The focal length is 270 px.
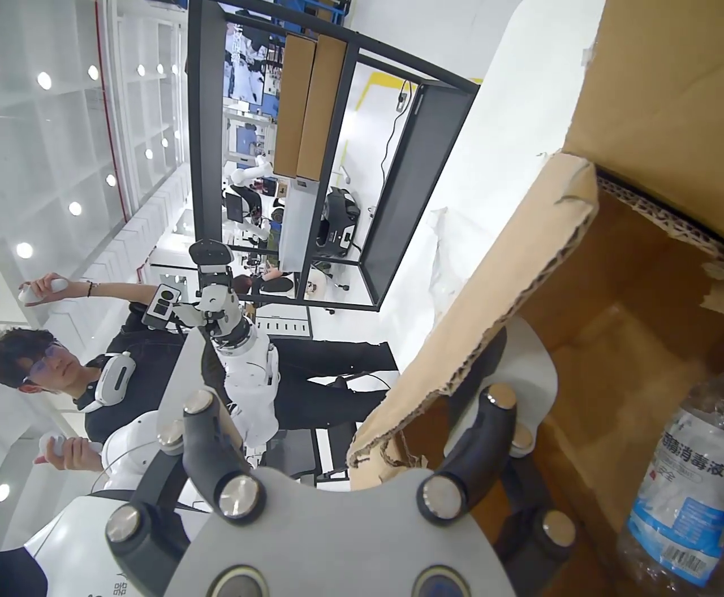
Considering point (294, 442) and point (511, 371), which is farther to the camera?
point (294, 442)

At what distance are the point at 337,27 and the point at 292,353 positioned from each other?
971 mm

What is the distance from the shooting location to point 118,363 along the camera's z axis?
824 millimetres

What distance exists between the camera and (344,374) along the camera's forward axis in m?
1.14

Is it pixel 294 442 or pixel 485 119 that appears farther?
pixel 294 442

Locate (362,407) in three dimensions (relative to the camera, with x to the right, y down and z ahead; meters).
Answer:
(0.045, 0.428, 1.092)

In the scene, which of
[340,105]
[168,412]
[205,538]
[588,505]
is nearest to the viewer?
[205,538]

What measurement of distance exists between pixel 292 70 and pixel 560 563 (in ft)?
2.61

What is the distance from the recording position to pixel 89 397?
82.3cm

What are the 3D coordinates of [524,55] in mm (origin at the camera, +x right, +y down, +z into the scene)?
(227, -321, 320)

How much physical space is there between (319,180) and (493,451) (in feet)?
2.48

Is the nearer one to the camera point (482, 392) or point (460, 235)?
point (482, 392)

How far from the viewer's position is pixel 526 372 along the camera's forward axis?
0.244 feet

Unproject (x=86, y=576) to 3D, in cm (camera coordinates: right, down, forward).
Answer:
(-31.5, 32.7, 28.9)

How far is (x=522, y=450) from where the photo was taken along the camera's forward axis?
72mm

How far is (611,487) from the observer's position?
0.21 m

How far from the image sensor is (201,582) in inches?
2.01

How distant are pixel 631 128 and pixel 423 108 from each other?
1.02 meters

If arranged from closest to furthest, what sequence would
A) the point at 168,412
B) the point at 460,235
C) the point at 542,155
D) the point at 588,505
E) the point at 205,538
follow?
the point at 205,538 < the point at 168,412 < the point at 588,505 < the point at 542,155 < the point at 460,235

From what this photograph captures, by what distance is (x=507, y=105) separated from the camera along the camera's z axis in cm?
34.9

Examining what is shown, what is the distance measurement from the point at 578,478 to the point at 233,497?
1.036 feet

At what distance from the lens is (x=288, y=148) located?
67.6 cm

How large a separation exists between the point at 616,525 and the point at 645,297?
0.19 m
